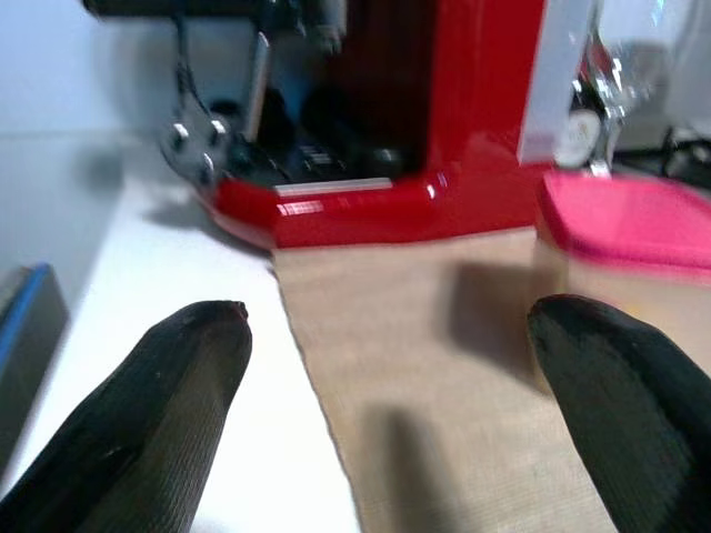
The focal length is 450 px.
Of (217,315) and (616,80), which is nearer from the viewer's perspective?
(217,315)

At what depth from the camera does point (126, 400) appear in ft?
0.206

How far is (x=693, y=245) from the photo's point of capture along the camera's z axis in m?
0.141

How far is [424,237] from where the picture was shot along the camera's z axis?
1.006 feet

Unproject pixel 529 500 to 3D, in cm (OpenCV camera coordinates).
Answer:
(5.3, 7.2, 14.0)

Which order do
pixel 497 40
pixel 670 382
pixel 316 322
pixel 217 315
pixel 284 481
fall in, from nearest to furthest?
pixel 670 382, pixel 217 315, pixel 284 481, pixel 316 322, pixel 497 40

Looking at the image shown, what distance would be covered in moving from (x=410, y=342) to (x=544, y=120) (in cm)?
19.7

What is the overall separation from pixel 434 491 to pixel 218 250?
22.5 cm

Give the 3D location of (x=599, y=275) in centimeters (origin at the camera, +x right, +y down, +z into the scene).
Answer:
(7.6, 0.2, 14.2)

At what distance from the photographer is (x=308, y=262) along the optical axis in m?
0.280

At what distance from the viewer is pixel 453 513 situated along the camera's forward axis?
137 mm

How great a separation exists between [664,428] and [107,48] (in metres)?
0.489

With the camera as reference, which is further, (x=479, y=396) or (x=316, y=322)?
(x=316, y=322)

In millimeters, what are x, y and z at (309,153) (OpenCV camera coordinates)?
(-43, -99, 379)

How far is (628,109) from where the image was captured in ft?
1.300

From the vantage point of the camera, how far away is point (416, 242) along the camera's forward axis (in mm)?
305

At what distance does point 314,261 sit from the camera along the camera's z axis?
28.1 centimetres

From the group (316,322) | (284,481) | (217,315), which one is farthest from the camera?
(316,322)

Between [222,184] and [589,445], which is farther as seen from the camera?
[222,184]

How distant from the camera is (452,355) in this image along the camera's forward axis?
0.654ft

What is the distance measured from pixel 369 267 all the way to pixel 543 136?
15.8cm

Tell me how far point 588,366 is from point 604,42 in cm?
42.9

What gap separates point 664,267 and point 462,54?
18.3 centimetres
